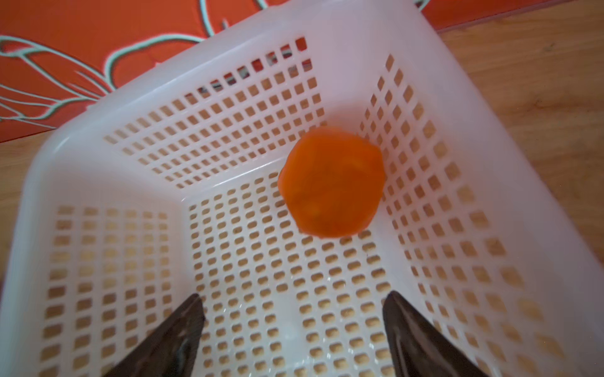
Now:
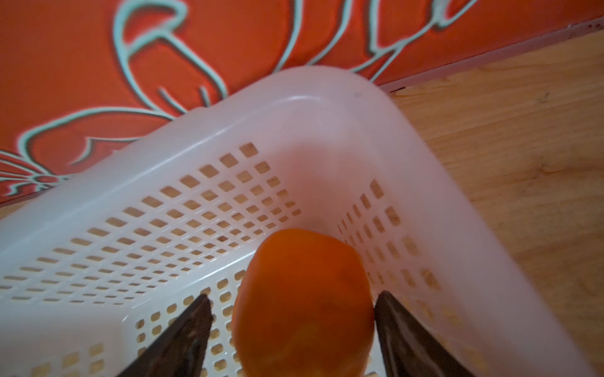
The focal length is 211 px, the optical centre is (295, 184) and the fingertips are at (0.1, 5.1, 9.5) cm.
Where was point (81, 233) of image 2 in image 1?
[168, 103]
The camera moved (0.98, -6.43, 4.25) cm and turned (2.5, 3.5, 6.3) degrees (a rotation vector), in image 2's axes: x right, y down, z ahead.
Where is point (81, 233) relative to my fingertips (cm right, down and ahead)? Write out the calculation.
Same point in image 1: (168, 103)
Lens distortion: small, but non-square pixels can throw off triangulation
Depth ≈ 10.8 cm
Right of the camera = (x - centre x) · depth / focal length = (81 - 295) · 10.8 / 211 = -11.0 cm
Down from the camera = (y - centre y) · depth / focal length = (233 - 184) · 10.8 / 211 = 2.5 cm
From the fingertips = (right, down, depth) - fingertips = (-11.0, 2.5, 10.8) - (0.1, 5.1, 9.5) = (-11.1, -2.6, 1.3) cm
Between the fingers? no
